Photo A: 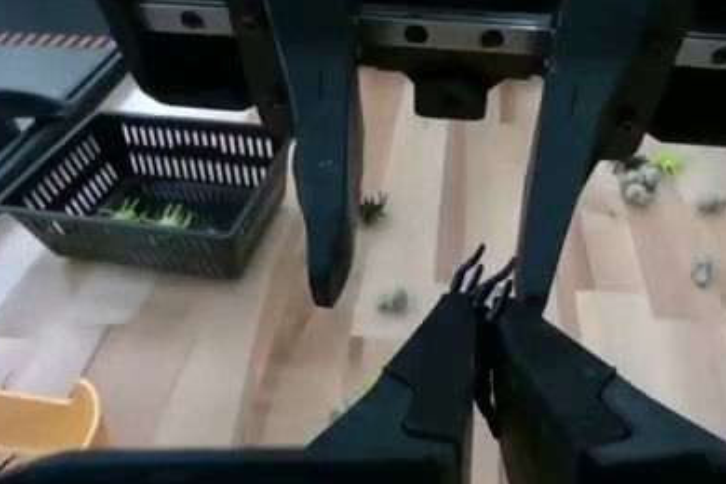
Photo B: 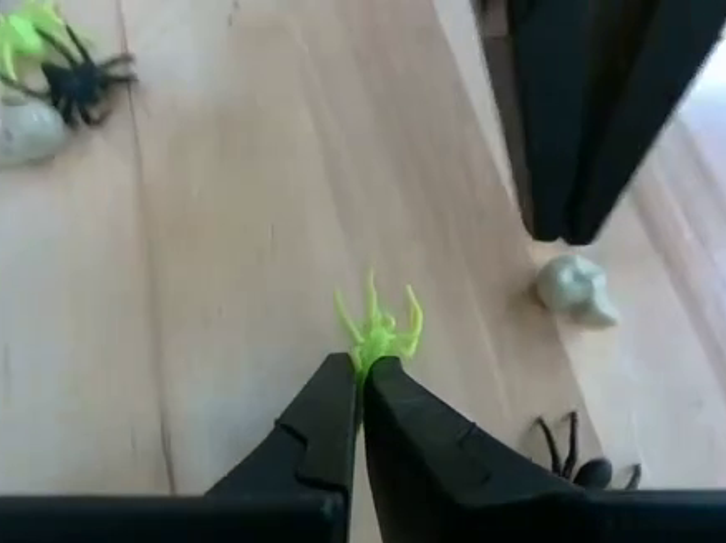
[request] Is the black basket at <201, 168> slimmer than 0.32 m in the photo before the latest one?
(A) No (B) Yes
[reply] B
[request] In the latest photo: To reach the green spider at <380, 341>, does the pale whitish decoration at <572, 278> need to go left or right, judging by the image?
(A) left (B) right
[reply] A
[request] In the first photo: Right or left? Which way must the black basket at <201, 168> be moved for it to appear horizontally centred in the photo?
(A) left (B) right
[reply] B
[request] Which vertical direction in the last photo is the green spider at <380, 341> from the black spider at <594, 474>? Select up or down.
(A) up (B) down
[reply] A
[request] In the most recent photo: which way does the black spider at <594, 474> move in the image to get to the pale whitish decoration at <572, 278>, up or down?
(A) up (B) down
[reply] A
